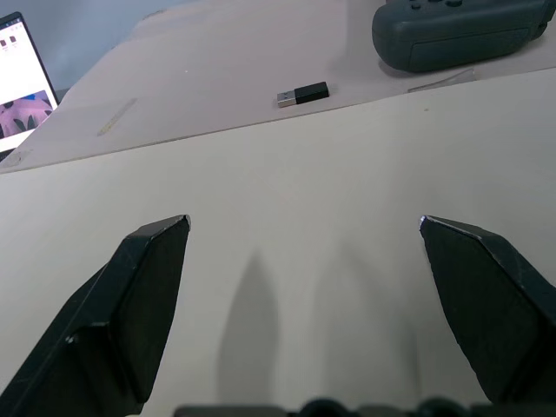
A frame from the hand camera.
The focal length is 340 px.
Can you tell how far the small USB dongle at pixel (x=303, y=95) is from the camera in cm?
Somewhere near 23.0 cm.
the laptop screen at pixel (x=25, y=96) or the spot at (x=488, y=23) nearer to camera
Pretty sure it's the spot at (x=488, y=23).
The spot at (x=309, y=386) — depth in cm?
The depth is 10.3 cm.
